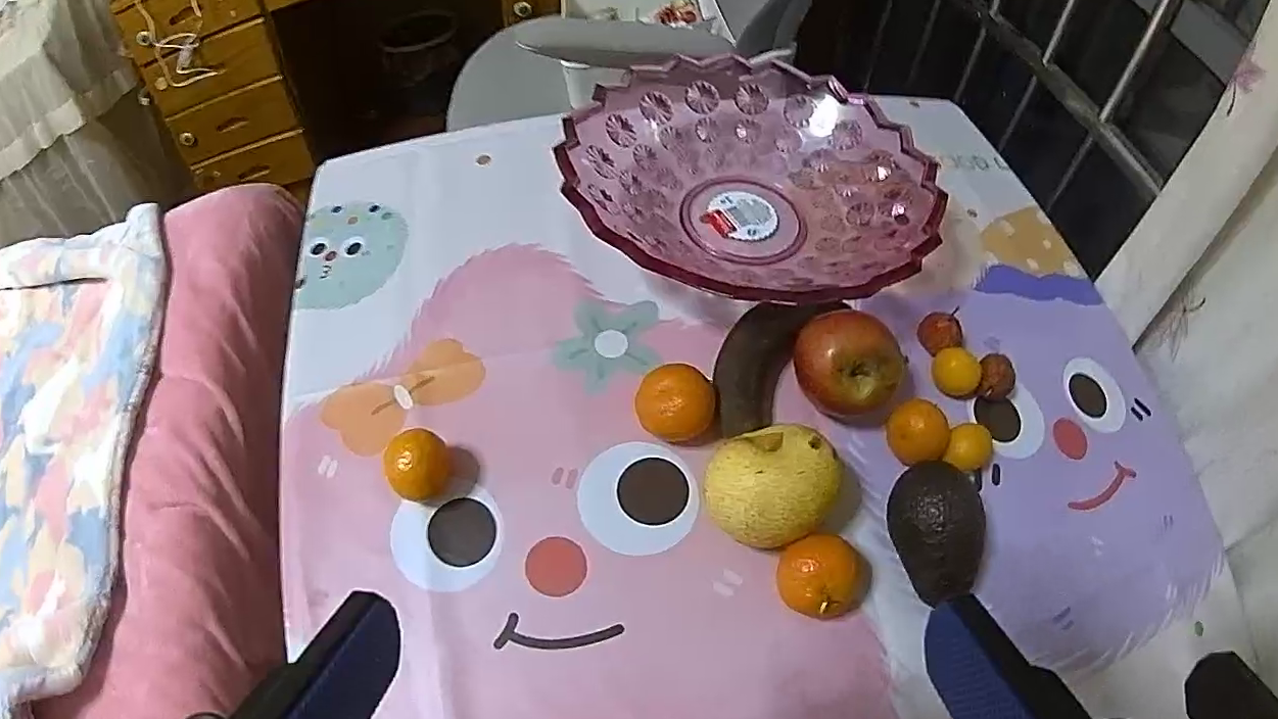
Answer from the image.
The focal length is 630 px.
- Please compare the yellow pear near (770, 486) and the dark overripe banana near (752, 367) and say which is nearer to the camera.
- the yellow pear
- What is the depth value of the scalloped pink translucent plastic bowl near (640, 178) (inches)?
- 17.9 inches
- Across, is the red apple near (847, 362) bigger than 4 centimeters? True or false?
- true
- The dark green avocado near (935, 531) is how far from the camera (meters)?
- 0.308 meters
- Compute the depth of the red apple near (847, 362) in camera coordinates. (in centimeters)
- 34.6 centimeters
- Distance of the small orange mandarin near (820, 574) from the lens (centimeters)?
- 30.6 centimeters
